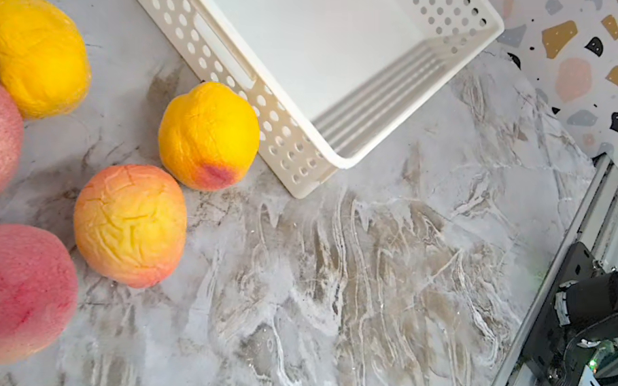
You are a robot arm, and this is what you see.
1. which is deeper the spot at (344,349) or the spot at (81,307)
spot at (344,349)
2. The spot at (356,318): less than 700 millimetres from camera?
Yep
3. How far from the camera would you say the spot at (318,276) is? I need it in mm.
385
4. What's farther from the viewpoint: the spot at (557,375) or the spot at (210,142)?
spot at (557,375)
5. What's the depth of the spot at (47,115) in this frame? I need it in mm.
306
